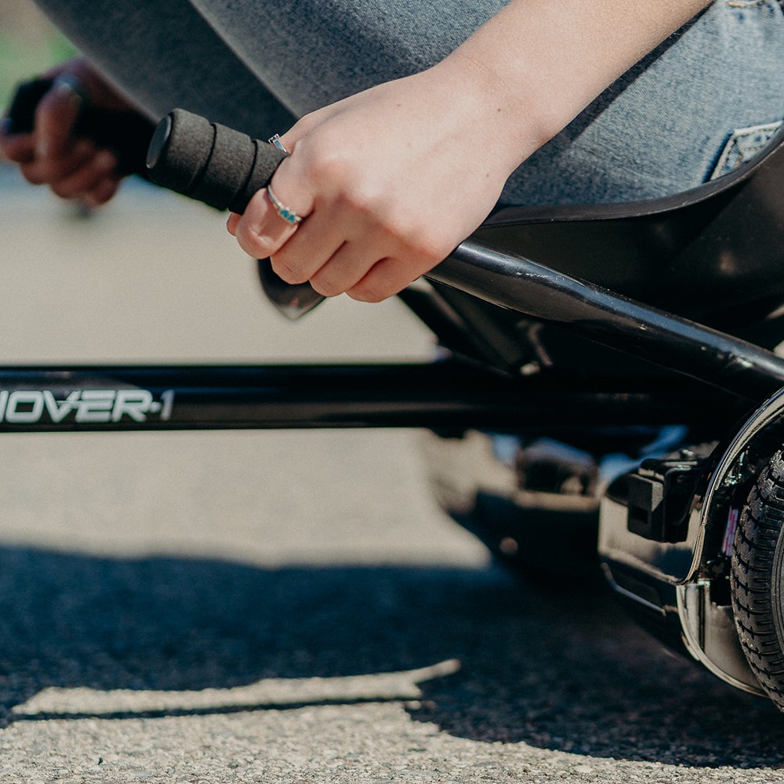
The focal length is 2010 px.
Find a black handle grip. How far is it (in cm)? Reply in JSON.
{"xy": [86, 125], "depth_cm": 113.5}
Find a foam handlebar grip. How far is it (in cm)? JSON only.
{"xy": [209, 161], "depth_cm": 84.1}
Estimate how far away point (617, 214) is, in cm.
95.2
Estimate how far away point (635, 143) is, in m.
0.95
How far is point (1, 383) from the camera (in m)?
0.98
